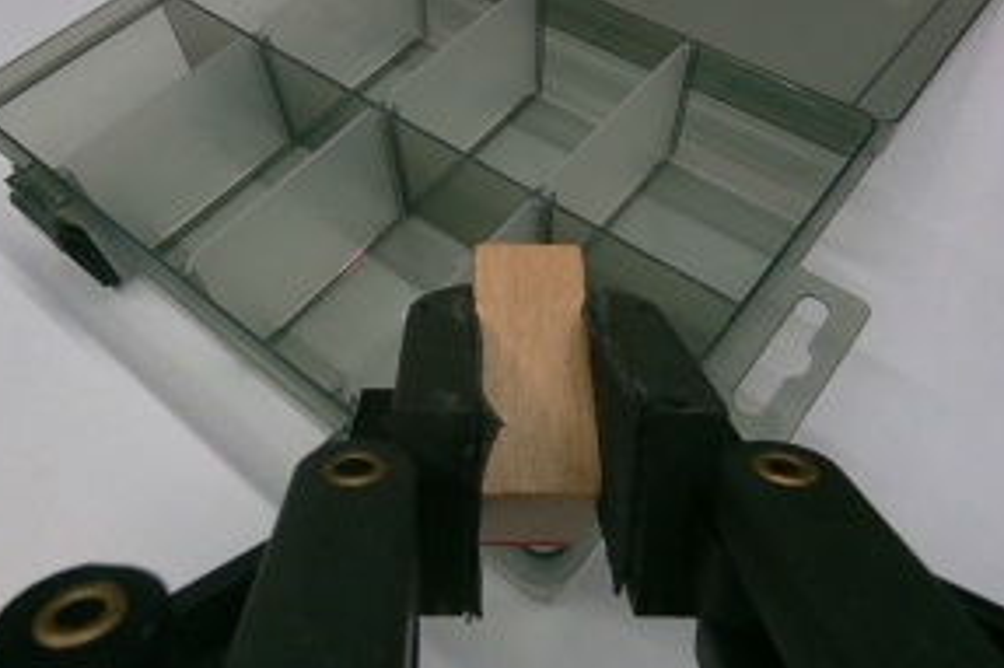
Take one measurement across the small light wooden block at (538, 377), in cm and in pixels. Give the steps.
Real size ≈ 3.5 cm
Opposite edges: (536, 245), (541, 542)
Apparent size = √((541 − 536)² + (542 − 245)²) = 297 px
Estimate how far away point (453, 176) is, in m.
0.185
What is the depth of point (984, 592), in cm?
15.4
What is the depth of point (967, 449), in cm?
17.1
